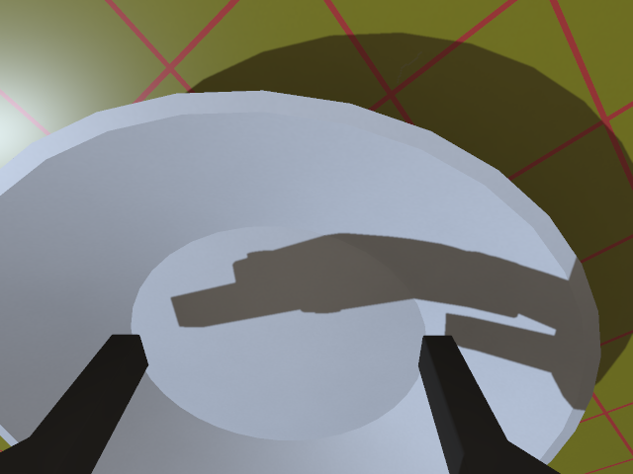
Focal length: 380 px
[INFO] measured depth of the plate at [283, 286] (centimeters): 9.6
[INFO] measured depth of point [507, 136] (centimeters): 8.0
[INFO] camera-nearest of point [232, 8] and point [336, 452]: point [232, 8]
